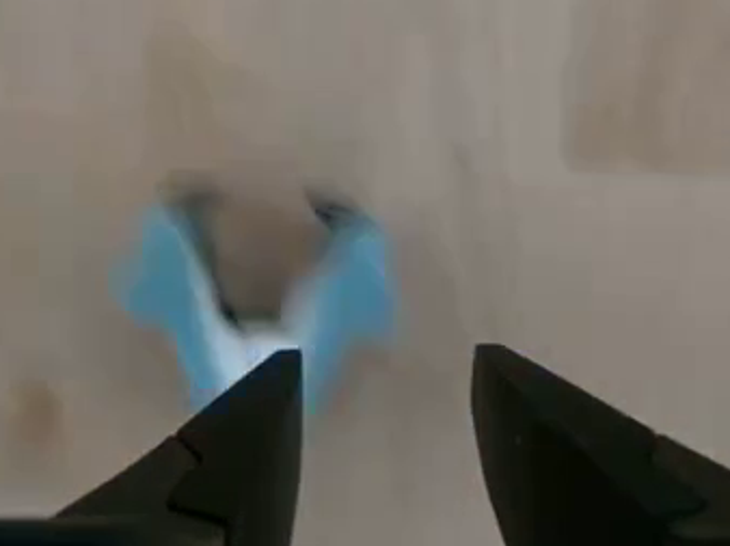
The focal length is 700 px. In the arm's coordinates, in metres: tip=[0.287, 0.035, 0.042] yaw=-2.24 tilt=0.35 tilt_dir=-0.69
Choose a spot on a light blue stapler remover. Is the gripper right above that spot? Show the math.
Light blue stapler remover: pixel (344, 294)
Where the gripper would land: (362, 336)
Offset right in the image ≈ -0.005 m
Offset up in the image ≈ 0.009 m
Image right, in the arm's axes = (cos(yaw), sin(yaw)) = (cos(-2.24), sin(-2.24)) = (-0.620, -0.784)
Image up, in the arm's axes = (-sin(yaw), cos(yaw)) = (0.784, -0.620)
Move = offset right * image right + offset up * image up = -0.005 * (-0.620, -0.784) + 0.009 * (0.784, -0.620) = (0.010, -0.002) m
New position = tip + move = (0.287, 0.035) + (0.010, -0.002) = (0.297, 0.033) m
Length of the move = sqrt(0.010^2 + (-0.002)^2) = 0.010 m
Lined up (within 0.02 m)? 0.010 < 0.02, so yes
